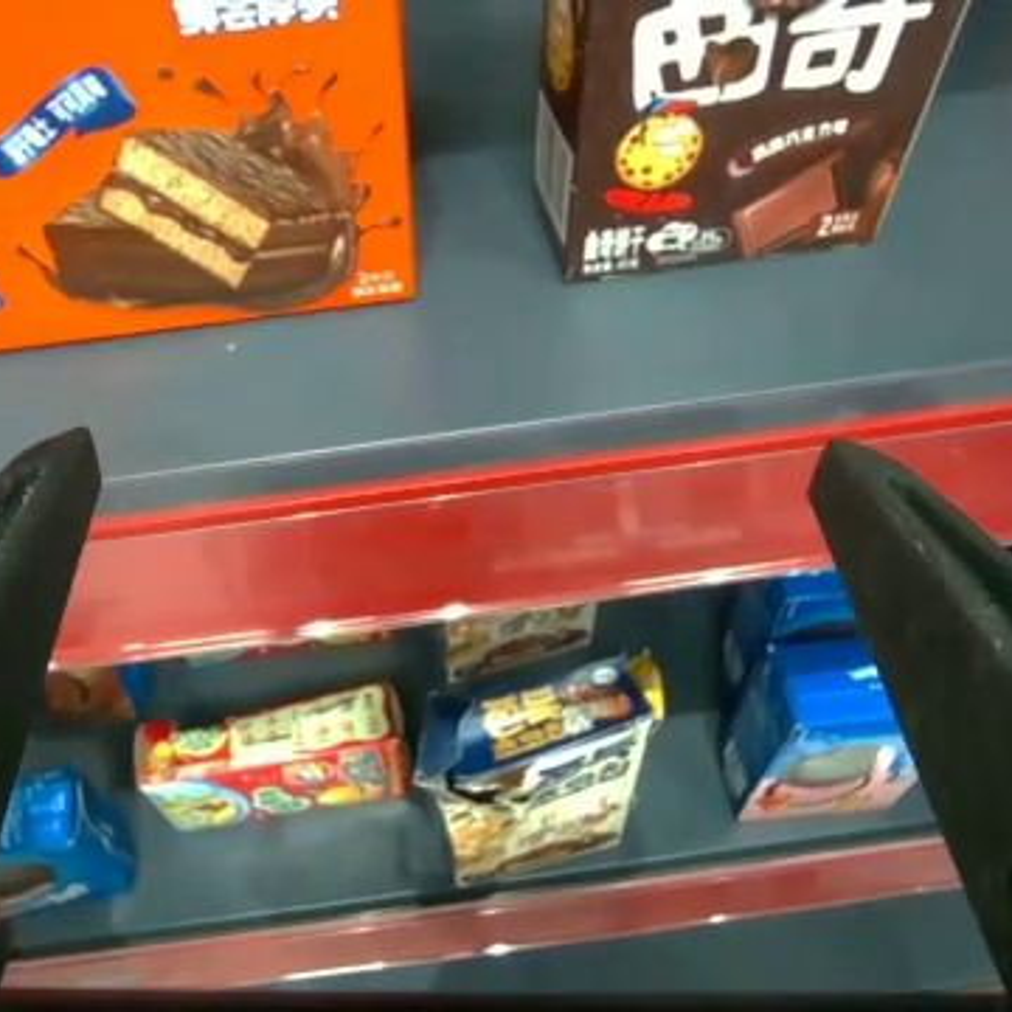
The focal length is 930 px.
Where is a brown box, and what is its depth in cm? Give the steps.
Pixel: (737, 127)
Opposite edges: (538, 140), (912, 140)
Apparent span = 912 - 538 = 374 px
Real span ~ 9.6 cm
Distance = focal length * real span / apparent span = 930 * 9.6 / 374 = 23.9 cm
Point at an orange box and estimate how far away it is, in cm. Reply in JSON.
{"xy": [18, 170], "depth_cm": 21.3}
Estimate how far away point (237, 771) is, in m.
0.492
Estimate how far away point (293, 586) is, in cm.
22.9
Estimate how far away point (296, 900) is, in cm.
52.2
